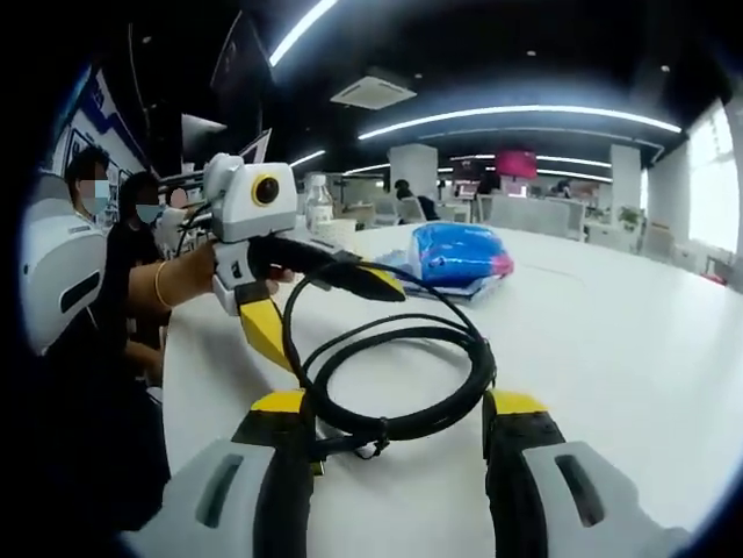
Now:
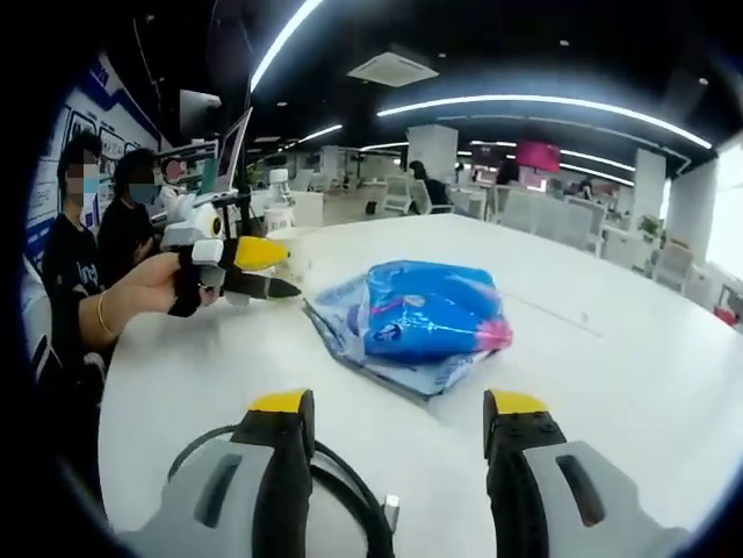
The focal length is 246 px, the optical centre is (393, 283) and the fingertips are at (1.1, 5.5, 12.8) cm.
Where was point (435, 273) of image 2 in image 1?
[457, 230]
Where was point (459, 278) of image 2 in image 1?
[472, 232]
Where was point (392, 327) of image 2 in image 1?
[439, 258]
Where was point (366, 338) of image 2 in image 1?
[423, 268]
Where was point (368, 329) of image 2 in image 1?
[422, 264]
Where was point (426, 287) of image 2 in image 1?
[453, 239]
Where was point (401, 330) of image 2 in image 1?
[444, 260]
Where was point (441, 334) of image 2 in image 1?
[467, 264]
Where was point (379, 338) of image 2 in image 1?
[431, 266]
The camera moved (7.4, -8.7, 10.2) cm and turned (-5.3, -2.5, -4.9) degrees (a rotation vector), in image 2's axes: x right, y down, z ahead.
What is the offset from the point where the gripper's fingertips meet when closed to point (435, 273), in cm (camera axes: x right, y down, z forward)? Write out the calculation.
Match in image 1: (457, 230)
Lens distortion: small
Without the rotation = (457, 230) rotated by (5.3, 2.5, 4.9) degrees = (476, 211)
Disparity in y = 211 - 273 = -62 px
Pixels from centre = 211 - 283 = -72 px
Depth = (focal length × move down - pixels from centre × move ahead) / disparity = (246 × (-8.7) - (-72) × 10.2) / (-62) = (-2140.2 - (-734.4)) / (-62) = -1405.8 / (-62) = 22.7 cm
Right of the camera = (x - centre x) × depth / focal length = (435 - 393) × 22.7 / 246 = 3.9 cm
Down from the camera = (y - centre y) × depth / focal length = (273 - 283) × 22.7 / 246 = -0.9 cm
From the fingertips = (right, down, depth) - fingertips = (3.9, -0.9, 22.7) - (1.1, 5.5, 12.8) = (2.8, -6.4, 9.9) cm
Between the fingers? no
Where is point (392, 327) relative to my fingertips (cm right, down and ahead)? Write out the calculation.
Match in image 1: (439, 258)
Lens distortion: small
Without the rotation = (439, 258) rotated by (5.3, 2.5, 4.9) degrees = (454, 239)
Disparity in y = 239 - 327 = -88 px
Pixels from centre = 239 - 283 = -44 px
Depth = (focal length × move down - pixels from centre × move ahead) / disparity = (246 × (-8.7) - (-44) × 10.2) / (-88) = (-2140.2 - (-448.8)) / (-88) = -1691.4 / (-88) = 19.2 cm
Right of the camera = (x - centre x) × depth / focal length = (392 - 393) × 19.2 / 246 = -0.1 cm
Down from the camera = (y - centre y) × depth / focal length = (327 - 283) × 19.2 / 246 = 3.4 cm
From the fingertips = (right, down, depth) - fingertips = (-0.1, 3.4, 19.2) - (1.1, 5.5, 12.8) = (-1.2, -2.1, 6.4) cm
Between the fingers? no
